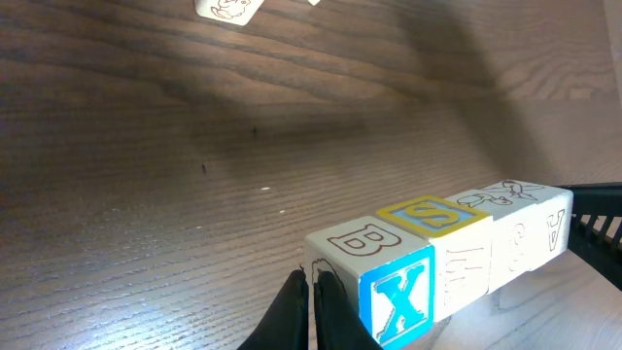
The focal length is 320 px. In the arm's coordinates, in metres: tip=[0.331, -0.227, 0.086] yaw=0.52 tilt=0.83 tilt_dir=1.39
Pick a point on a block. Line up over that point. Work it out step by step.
Block: pixel (379, 259)
Where the gripper would land: (212, 257)
Gap right in the picture ≈ 0.012 m
Gap up in the picture ≈ 0.009 m
Picture right, in the arm's axes = (cos(yaw), sin(yaw)) = (cos(0.52), sin(0.52)) = (0.868, 0.497)
Picture up, in the arm's axes = (-sin(yaw), cos(yaw)) = (-0.497, 0.868)
Move = gap right · picture right + gap up · picture up = 0.012 · (0.868, 0.497) + 0.009 · (-0.497, 0.868) = (0.006, 0.014) m
New position = tip + move = (0.331, -0.227) + (0.006, 0.014) = (0.337, -0.213) m
Distance to move = √(0.006² + 0.014²) = 0.015 m
Already lined up (within 0.02 m)? 0.015 < 0.02, so yes
